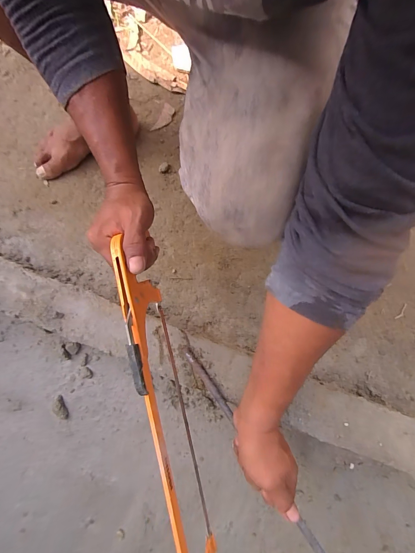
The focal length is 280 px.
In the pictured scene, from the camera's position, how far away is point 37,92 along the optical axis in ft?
2.333

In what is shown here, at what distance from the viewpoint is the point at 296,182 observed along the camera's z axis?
25.8cm

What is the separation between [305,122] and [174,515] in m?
0.396

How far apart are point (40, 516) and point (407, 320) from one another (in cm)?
75.8

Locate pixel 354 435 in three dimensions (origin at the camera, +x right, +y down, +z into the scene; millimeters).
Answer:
(208, 225, 378)

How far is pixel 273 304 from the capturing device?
30.3 centimetres

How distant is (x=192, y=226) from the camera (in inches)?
23.60

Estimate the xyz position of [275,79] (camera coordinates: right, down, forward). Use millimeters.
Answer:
(61, -172, 255)

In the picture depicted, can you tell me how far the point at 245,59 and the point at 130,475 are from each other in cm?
63.4

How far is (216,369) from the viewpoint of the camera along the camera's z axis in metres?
0.412

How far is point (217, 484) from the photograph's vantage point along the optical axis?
0.484 m

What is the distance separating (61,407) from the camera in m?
0.517

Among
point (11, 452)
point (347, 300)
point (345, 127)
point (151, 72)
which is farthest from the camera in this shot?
point (151, 72)

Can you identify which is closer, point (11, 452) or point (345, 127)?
point (345, 127)

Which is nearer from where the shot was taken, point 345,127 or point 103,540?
point 345,127

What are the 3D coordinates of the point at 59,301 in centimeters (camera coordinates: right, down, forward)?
(-23.1, 4.1, 44.9)

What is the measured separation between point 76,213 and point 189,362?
1.360 ft

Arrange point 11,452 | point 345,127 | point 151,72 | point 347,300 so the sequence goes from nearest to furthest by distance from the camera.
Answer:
point 345,127
point 347,300
point 11,452
point 151,72

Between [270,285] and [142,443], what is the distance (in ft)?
1.329

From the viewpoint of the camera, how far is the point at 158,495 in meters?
0.487

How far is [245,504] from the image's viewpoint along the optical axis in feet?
1.551

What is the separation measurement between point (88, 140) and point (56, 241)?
310 millimetres
